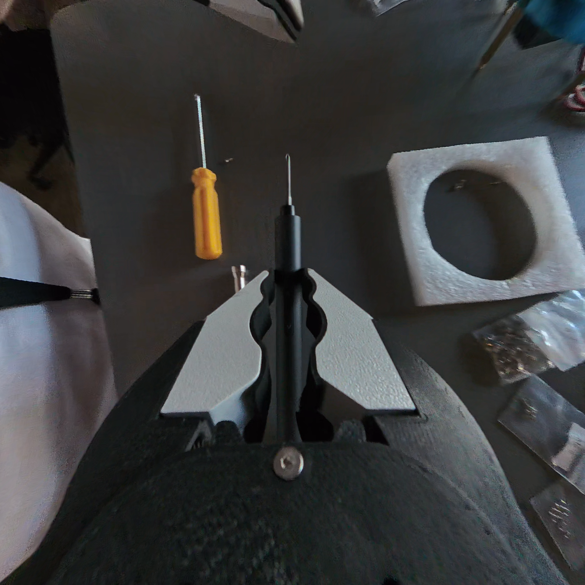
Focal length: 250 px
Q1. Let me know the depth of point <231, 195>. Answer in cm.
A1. About 19.5 cm from the camera.

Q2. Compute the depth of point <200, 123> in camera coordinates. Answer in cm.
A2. The depth is 19.8 cm.

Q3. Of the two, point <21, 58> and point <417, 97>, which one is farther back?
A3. It would be point <21, 58>.

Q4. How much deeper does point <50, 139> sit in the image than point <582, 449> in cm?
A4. Approximately 107.7 cm.

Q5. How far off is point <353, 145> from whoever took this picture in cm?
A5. Close to 20.3 cm.

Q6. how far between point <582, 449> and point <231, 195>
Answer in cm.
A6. About 29.7 cm.

